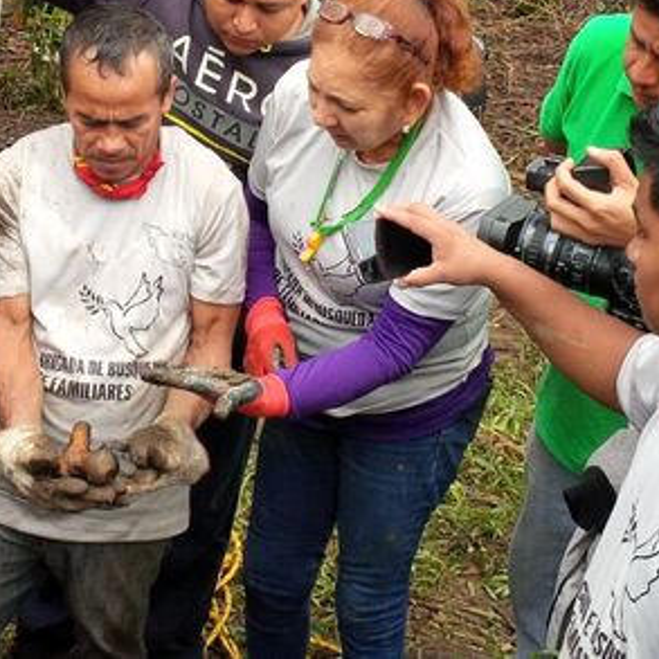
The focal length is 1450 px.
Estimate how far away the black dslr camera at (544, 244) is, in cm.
252.7
